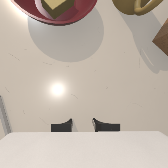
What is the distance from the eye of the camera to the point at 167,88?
0.576ft

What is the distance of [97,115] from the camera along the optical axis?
0.460 feet

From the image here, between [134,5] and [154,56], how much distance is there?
0.101 metres

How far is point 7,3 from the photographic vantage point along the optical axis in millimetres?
112

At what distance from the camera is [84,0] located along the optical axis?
0.126 meters

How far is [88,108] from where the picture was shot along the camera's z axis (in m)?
0.137

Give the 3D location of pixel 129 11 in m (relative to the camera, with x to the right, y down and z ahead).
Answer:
(0.085, -0.137, 0.153)

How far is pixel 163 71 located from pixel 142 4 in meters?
0.130

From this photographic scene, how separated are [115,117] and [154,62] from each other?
5.24 inches

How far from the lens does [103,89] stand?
14.4 centimetres

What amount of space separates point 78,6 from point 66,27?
0.132ft

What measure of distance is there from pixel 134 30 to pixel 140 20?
2.8cm

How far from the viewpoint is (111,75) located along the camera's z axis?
0.148 metres

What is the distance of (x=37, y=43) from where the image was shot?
0.121 meters

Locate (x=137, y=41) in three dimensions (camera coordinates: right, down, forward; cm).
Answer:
(10.2, -8.3, 16.3)

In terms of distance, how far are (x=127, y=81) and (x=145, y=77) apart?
4.0 centimetres

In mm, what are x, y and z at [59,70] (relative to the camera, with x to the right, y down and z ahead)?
(-40, -21, 128)

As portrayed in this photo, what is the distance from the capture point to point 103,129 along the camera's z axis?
89mm
